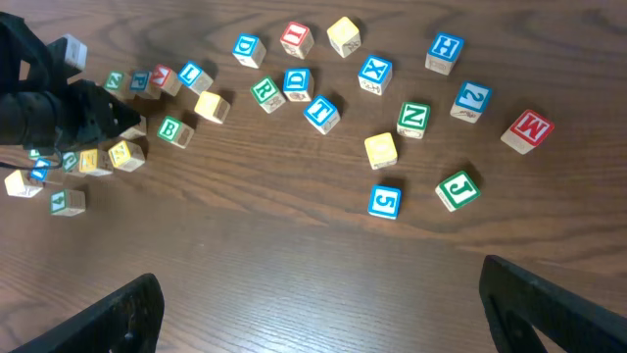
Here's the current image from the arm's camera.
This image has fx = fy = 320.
**Question:** Camera view: the block at [530, 128] left or right of the gripper?
**Answer:** Right

**Question:** In the wrist image, what vertical offset does the blue-lettered cube at [375, 73] have from the end effector's pointing axis? Report lengths in cm.
**Answer:** 2.5 centimeters up

**Question:** Tell me the sideways offset of the blue-lettered cube at [375, 73] relative to the end effector. Report lengths in cm.
**Answer:** 7.4 centimeters right

